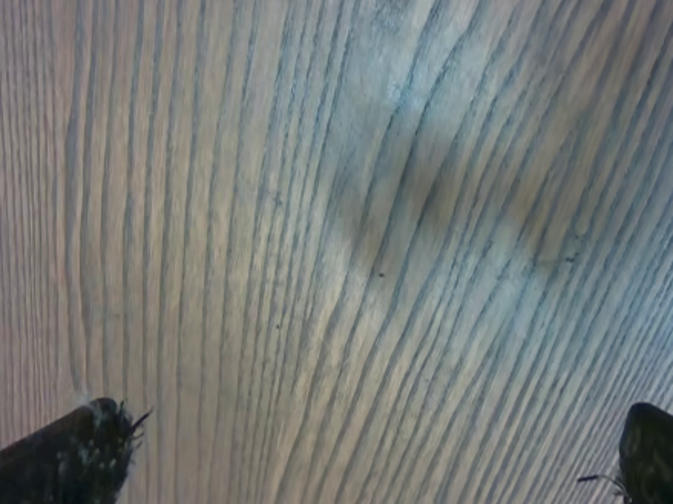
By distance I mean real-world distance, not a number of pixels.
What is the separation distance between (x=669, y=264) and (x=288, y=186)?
12.9 centimetres

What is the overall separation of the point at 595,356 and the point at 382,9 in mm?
134

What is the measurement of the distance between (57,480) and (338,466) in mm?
161

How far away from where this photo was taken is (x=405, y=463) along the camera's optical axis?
0.677ft

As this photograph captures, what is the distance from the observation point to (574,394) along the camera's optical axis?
0.170 metres

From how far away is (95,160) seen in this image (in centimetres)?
21.0

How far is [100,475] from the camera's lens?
0.089m

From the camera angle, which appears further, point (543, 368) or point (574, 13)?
point (543, 368)

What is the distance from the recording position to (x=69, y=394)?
0.875ft

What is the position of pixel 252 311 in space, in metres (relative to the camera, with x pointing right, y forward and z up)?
(-0.034, 0.208, -0.024)

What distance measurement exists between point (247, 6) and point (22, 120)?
0.381 ft

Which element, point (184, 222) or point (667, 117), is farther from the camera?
point (184, 222)

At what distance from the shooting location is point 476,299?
6.75 inches

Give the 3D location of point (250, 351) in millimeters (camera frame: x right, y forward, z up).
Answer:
(-36, 215, -42)

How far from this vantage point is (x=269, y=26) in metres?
0.166

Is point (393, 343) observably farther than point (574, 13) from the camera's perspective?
Yes

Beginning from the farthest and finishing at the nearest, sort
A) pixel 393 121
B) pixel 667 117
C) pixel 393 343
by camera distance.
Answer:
pixel 393 343 > pixel 393 121 > pixel 667 117

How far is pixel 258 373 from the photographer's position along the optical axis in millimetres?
218

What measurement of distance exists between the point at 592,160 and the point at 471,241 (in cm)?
4.5

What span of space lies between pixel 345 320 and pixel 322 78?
3.51 inches

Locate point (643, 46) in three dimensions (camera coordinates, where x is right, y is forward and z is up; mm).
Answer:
(85, 129, 57)

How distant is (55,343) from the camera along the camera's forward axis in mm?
257

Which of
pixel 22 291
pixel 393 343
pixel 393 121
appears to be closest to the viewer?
pixel 393 121
